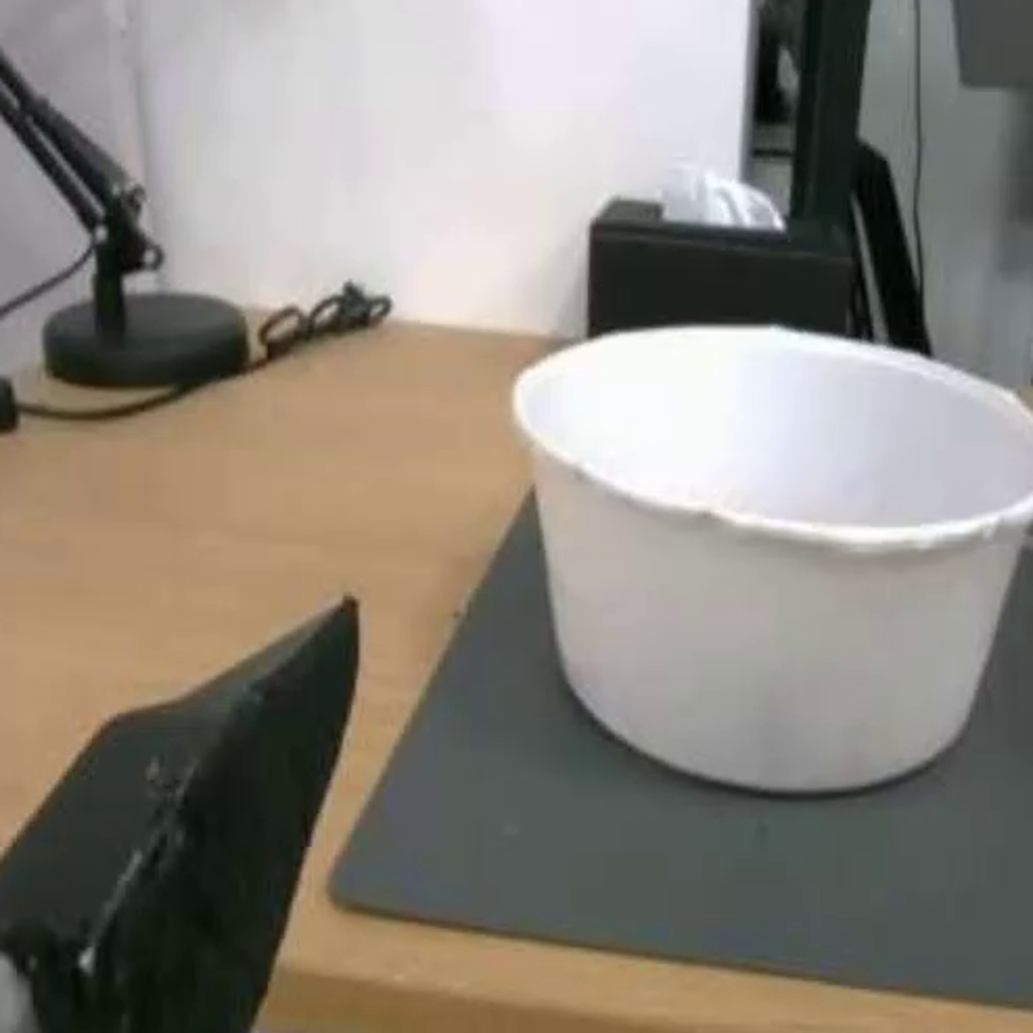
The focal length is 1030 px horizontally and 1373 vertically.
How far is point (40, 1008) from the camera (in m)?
0.073
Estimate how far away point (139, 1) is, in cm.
87.3
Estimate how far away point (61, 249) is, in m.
0.917
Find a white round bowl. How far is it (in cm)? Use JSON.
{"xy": [833, 582], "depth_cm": 34.5}
